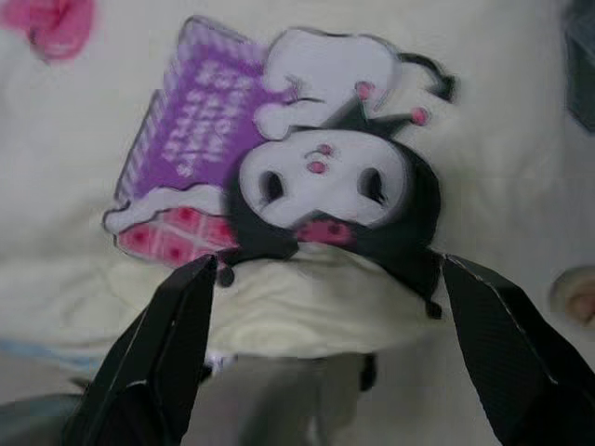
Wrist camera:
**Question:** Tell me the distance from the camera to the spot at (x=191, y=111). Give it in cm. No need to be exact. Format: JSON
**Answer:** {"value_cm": 21}

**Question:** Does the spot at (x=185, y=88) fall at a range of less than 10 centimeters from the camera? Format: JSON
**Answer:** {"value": false}

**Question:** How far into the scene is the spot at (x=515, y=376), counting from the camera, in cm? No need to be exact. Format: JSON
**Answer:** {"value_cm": 8}

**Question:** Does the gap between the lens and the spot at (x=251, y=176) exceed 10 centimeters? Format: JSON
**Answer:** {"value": true}

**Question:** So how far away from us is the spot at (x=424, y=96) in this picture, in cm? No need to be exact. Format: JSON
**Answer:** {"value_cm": 19}

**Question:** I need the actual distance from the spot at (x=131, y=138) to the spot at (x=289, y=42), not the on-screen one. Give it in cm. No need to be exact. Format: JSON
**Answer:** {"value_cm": 10}

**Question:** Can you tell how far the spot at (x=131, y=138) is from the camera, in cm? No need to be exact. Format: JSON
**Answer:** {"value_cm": 21}

